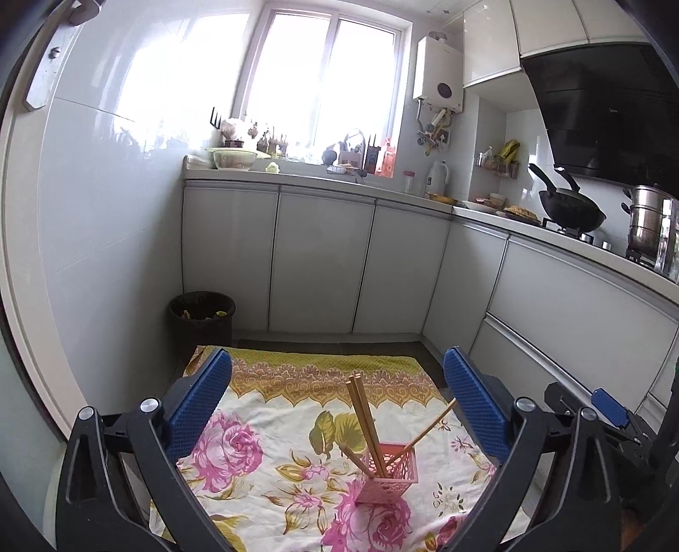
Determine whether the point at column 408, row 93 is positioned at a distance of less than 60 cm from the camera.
nope
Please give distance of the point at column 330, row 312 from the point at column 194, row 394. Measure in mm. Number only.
1149
